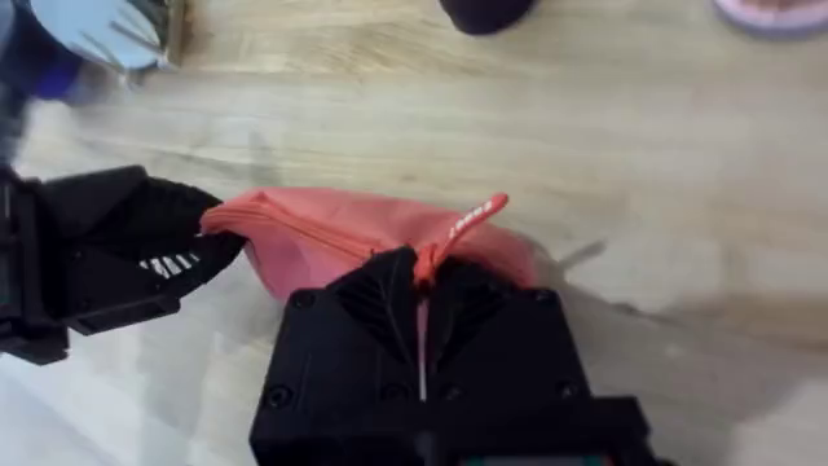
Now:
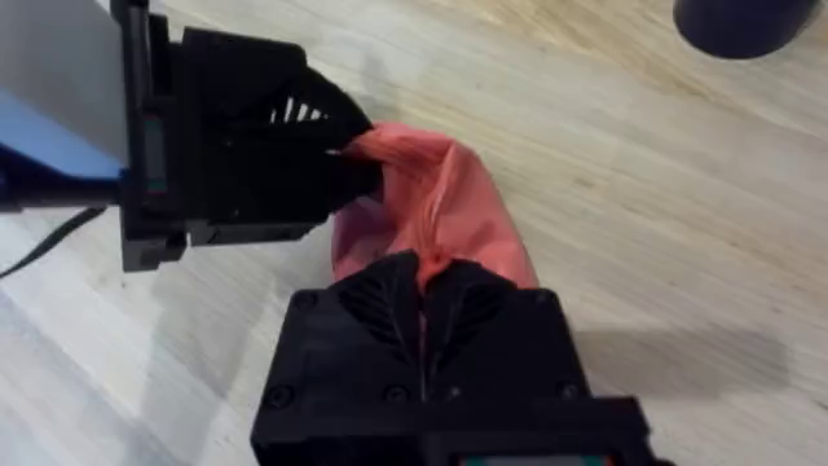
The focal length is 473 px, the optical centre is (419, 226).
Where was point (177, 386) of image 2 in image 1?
[162, 436]
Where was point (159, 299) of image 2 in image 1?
[142, 371]
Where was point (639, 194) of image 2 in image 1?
[449, 172]
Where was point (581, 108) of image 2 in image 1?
[396, 117]
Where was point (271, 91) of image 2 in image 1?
[103, 195]
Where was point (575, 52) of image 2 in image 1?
[385, 73]
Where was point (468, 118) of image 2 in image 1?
[320, 155]
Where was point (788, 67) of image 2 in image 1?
[542, 23]
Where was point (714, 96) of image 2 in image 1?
[491, 69]
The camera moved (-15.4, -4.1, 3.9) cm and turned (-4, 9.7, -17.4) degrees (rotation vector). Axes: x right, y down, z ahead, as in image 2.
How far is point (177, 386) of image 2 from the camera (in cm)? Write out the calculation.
In image 1: (162, 436)
Lens distortion: small
Without the rotation = (162, 436) rotated by (4, -9.7, 17.4) degrees = (1, 315)
Shift in x = 1 - 177 = -176 px
Pixels from centre = 1 - 419 = -418 px
Depth = (focal length * move right - pixels from centre * move ahead) / shift = (473 * (-15.4) - (-418) * 3.9) / (-176) = (-7284.2 - (-1630.2)) / (-176) = -5654 / (-176) = 32.1 cm
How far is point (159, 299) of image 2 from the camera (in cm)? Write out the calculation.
In image 1: (142, 371)
Lens distortion: small
Without the rotation = (142, 371) rotated by (4, -9.7, 17.4) degrees = (-4, 240)
Shift in x = -4 - 159 = -163 px
Pixels from centre = -4 - 419 = -423 px
Depth = (focal length * move right - pixels from centre * move ahead) / shift = (473 * (-15.4) - (-423) * 3.9) / (-163) = (-7284.2 - (-1649.7)) / (-163) = -5634.5 / (-163) = 34.6 cm
